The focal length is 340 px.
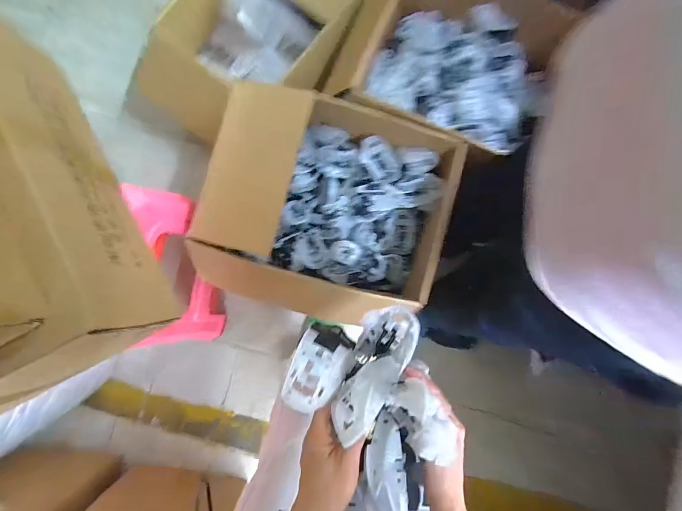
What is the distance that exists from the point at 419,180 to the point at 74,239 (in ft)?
2.233

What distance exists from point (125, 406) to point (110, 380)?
8.9 centimetres

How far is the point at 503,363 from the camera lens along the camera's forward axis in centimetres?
108.8

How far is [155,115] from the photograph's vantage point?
0.979m

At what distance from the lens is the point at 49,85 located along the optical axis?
47.1 cm

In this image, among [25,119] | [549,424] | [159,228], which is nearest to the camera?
[25,119]

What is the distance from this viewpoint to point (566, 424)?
3.117 feet

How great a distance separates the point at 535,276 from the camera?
1.174 feet

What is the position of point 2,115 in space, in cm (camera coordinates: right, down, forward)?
(-36.8, -15.2, 36.9)

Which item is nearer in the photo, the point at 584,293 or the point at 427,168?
the point at 584,293

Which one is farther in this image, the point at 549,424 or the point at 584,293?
the point at 549,424

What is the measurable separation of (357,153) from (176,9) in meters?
0.617

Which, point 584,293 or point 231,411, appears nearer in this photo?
point 584,293

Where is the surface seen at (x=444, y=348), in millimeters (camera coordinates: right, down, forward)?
(360, 326, 1189)

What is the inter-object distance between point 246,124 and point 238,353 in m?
0.687

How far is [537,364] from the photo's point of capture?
100.7cm

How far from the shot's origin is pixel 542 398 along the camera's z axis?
39.44 inches

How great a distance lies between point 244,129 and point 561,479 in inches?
49.16

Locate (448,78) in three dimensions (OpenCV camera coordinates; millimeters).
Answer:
(265, -435, 836)

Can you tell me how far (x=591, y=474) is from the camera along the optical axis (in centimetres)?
90.3

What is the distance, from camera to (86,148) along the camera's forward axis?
502mm

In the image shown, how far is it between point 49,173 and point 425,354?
1.108 metres

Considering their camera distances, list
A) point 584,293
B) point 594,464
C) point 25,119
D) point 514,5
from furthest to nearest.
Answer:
point 594,464 → point 514,5 → point 25,119 → point 584,293
